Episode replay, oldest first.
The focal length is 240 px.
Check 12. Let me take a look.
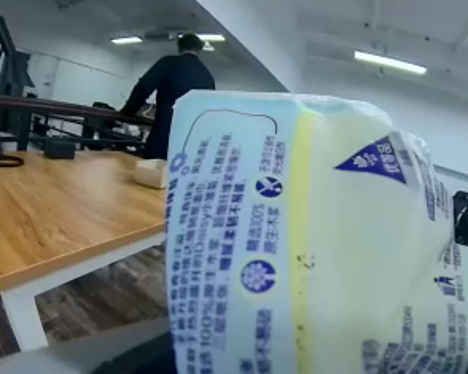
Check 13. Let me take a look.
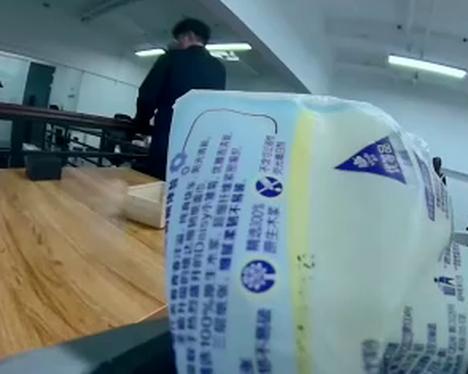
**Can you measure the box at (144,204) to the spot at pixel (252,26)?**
Roughly 2.26m.

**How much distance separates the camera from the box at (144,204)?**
Roughly 0.62m.

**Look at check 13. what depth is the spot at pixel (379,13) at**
Roughly 2.66m.

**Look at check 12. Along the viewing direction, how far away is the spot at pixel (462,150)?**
Roughly 3.46m.

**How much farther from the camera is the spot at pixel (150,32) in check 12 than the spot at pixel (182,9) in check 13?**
1.20m.

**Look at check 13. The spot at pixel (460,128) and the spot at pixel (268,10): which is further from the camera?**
The spot at pixel (460,128).

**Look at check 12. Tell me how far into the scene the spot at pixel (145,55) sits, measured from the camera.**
Roughly 6.22m.

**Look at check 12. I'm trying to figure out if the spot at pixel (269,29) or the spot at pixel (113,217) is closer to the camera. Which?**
The spot at pixel (113,217).

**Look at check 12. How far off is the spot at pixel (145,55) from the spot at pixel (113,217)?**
Roughly 6.99m.

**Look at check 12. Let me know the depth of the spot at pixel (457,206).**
Roughly 3.35m.

